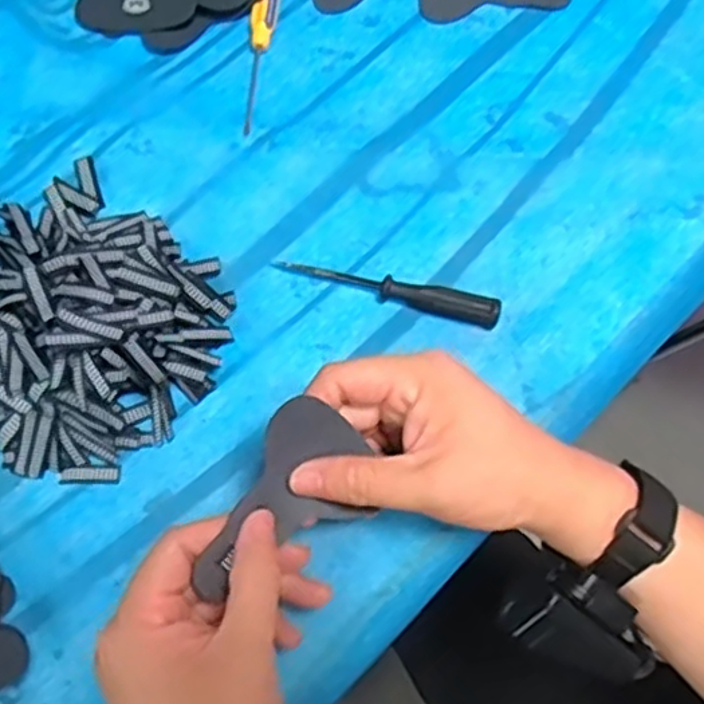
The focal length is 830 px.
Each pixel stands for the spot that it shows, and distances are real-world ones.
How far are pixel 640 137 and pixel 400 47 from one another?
0.167 m

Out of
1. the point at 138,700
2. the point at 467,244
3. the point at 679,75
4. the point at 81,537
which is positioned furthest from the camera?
the point at 679,75

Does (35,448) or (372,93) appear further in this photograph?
(372,93)

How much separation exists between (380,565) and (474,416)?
0.333ft

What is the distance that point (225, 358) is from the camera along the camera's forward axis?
0.462 m

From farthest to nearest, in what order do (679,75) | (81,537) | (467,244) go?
(679,75) > (467,244) > (81,537)

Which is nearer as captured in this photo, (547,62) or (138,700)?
(138,700)

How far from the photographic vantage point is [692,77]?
21.48 inches

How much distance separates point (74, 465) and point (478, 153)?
0.302 meters

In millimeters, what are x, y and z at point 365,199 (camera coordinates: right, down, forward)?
(8, -93, 509)

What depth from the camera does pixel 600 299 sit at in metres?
0.482

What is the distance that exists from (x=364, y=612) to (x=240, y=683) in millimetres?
88

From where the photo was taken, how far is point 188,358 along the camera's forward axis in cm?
44.7

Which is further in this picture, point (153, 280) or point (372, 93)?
point (372, 93)

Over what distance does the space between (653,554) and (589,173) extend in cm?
24.4

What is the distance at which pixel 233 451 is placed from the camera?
448 mm

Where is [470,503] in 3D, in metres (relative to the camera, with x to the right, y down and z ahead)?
(0.053, 0.068, 0.369)

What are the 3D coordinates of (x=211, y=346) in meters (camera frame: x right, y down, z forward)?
(-0.078, -0.003, 0.463)

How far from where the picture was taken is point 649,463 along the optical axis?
3.840ft

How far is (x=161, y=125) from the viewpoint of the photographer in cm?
52.4

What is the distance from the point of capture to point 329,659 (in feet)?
1.317

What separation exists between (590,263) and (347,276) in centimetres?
14.5

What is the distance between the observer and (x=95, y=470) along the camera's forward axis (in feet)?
1.443
